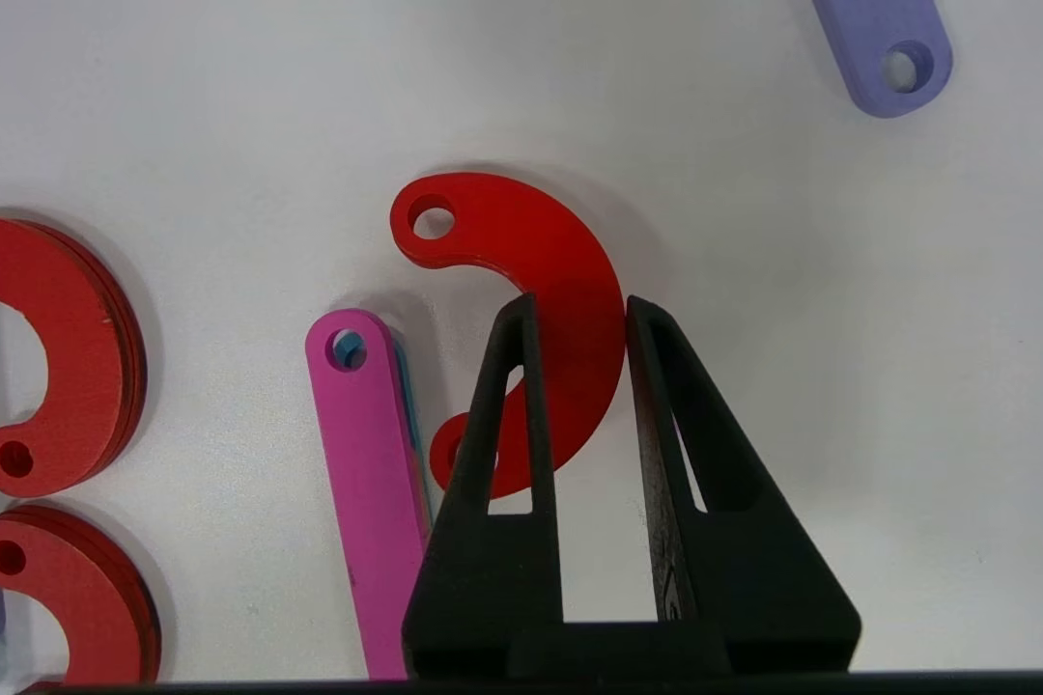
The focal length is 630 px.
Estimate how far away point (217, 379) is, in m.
0.156
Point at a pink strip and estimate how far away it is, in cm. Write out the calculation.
Location: (358, 394)
Endpoints: (334, 501), (421, 485)
Size in the image = √((421 − 334)² + (501 − 485)²) = 88 px
True size ≈ 2.1 cm
Depth = focal length × true size / size in the image = 630 × 2.1 / 88 = 15.0 cm
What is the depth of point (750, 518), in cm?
7.8
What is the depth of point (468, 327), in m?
0.147
